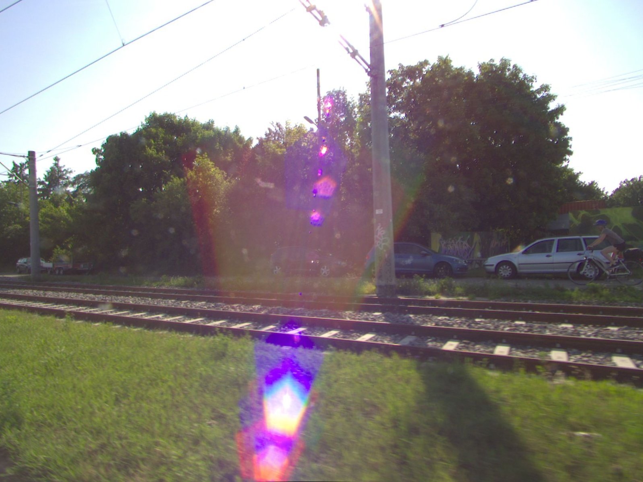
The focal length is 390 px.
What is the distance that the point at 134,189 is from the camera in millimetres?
27724

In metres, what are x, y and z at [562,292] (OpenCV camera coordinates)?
(5.66, 1.17, 9.56)

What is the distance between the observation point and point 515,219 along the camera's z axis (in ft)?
94.1

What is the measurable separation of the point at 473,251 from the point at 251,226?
619 inches

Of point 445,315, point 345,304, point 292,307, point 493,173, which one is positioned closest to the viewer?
point 445,315

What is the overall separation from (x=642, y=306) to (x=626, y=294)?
687mm

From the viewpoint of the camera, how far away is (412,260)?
629 inches

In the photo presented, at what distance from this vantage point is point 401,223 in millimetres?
18747

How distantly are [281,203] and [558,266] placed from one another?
50.5 feet

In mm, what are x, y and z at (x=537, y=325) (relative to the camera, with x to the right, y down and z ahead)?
(3686, 1393, 6903)

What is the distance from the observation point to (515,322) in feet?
23.6

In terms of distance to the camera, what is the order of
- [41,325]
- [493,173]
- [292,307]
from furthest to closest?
[493,173]
[292,307]
[41,325]

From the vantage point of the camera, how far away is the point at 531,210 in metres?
30.5

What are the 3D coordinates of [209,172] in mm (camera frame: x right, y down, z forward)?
(-7209, -4222, 25090)

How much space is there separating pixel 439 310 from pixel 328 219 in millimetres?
11605

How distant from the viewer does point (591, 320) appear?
666 centimetres

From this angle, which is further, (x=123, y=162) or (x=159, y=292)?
(x=123, y=162)

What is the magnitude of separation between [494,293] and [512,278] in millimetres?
5417

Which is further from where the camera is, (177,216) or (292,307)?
(177,216)

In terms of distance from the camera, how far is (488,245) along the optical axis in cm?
3102

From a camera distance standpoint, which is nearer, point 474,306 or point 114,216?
point 474,306

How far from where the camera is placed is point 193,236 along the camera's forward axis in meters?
24.2

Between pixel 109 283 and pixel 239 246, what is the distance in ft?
25.2
